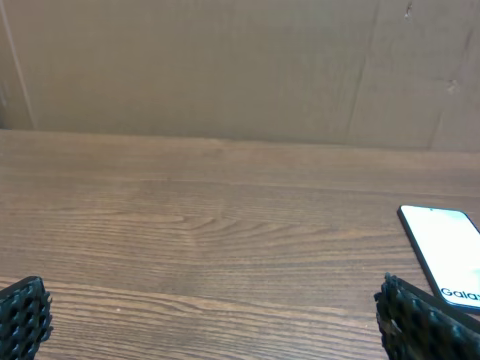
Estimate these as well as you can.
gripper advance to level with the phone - 0.159 meters
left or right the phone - Right
